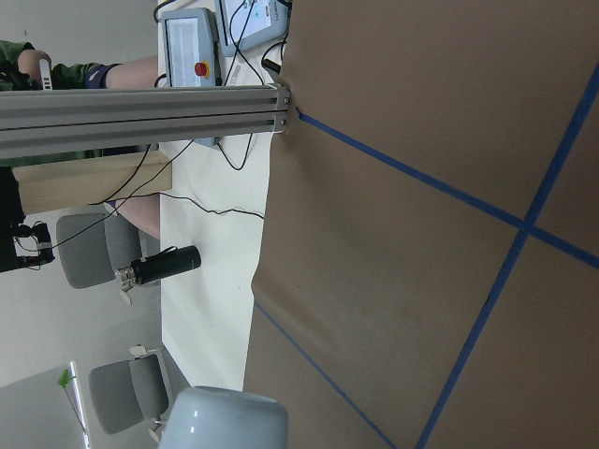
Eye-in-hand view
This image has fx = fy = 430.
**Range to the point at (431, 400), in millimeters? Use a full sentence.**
Along the camera's viewing axis, the point at (431, 400) is 554 mm out.

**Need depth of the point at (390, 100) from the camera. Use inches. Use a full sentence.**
The distance from the camera to the point at (390, 100) is 19.8 in.

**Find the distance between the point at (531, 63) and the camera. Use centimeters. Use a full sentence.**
The camera is separated from the point at (531, 63) by 37.9 cm.

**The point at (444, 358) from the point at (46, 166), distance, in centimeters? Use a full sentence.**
The straight-line distance between the point at (444, 358) and the point at (46, 166) is 109.7 cm.

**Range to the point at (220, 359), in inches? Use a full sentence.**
From the lens, the point at (220, 359) is about 52.0 in away.

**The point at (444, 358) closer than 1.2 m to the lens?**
Yes.

